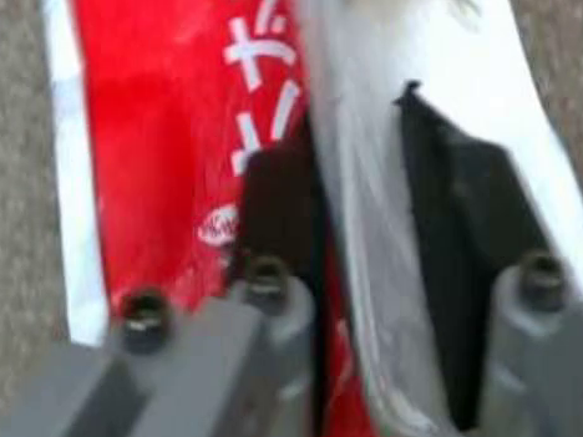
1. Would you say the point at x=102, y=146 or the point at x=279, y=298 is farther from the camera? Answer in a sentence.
In terms of distance to the camera, between the point at x=102, y=146 and the point at x=279, y=298 the larger belongs to the point at x=102, y=146.
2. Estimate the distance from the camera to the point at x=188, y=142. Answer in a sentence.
The camera sees the point at x=188, y=142 at a depth of 127 mm.
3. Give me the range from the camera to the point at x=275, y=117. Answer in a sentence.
The z-distance from the camera to the point at x=275, y=117 is 125 mm.
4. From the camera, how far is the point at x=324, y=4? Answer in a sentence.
The camera depth at the point at x=324, y=4 is 117 mm.
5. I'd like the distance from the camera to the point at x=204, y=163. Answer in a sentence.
In this image, the depth of the point at x=204, y=163 is roughly 126 mm.
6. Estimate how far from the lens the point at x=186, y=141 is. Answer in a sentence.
Relative to the camera, the point at x=186, y=141 sits at a depth of 127 mm.
